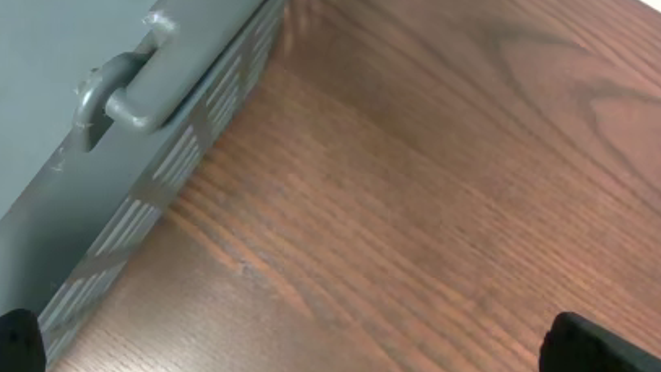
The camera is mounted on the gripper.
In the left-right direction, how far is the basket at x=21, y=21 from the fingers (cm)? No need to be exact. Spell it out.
Left twenty centimetres.

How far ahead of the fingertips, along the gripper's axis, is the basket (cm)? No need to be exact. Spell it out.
Thirty-one centimetres.

